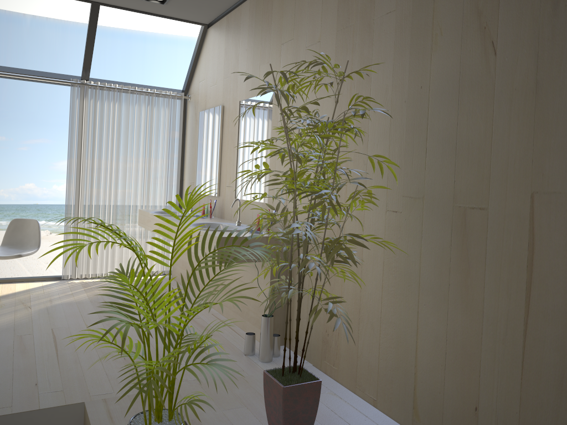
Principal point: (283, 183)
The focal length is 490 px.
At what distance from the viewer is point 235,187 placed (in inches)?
171

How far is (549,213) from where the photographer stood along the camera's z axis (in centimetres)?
177

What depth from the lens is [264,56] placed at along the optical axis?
3.92 meters

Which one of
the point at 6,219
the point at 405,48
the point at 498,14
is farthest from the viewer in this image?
the point at 6,219

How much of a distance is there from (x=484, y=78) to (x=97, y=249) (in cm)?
178

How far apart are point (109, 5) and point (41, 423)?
3.69m

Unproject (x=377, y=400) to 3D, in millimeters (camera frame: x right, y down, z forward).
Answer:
(492, 1136, 2554)

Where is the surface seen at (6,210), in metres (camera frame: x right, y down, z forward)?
(-7.82, 0.76, 13.86)

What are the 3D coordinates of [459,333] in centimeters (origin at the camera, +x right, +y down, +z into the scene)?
(76, 65, 211)

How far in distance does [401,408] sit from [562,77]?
1666mm

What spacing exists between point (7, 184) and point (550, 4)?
14929 millimetres

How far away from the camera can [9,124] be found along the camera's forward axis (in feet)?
45.4

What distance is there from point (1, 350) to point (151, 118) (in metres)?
2.95

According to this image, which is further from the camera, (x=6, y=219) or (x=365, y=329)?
(x=6, y=219)

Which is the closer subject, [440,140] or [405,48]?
[440,140]

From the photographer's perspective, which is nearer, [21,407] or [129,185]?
[21,407]

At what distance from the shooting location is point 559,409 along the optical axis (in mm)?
1711

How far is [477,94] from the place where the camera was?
207 cm

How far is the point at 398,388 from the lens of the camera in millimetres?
2423

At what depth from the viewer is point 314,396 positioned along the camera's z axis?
7.25 ft

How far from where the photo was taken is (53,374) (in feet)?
9.11

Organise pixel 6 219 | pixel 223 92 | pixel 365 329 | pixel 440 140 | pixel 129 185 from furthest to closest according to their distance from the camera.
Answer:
pixel 6 219 → pixel 129 185 → pixel 223 92 → pixel 365 329 → pixel 440 140

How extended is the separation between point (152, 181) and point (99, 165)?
0.59 m
